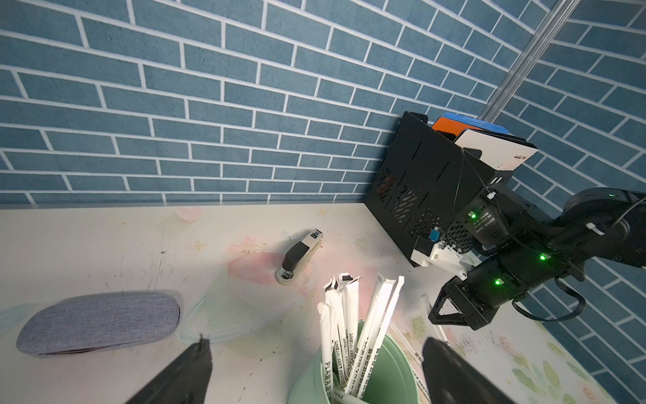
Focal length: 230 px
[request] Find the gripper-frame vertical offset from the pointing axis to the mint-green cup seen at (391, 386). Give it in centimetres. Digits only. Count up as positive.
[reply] -17.1
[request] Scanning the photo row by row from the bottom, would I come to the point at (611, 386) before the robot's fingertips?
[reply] yes
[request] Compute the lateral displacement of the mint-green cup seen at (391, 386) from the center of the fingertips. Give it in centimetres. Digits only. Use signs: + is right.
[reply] 8.1
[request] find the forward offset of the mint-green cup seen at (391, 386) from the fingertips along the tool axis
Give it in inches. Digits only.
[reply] 3.0
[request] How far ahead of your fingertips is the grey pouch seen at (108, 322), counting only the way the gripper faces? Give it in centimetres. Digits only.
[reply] 14.6
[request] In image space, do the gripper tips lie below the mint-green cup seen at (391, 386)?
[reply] no
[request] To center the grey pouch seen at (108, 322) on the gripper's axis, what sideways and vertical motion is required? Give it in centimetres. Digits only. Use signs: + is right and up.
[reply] (-27.4, -16.3)
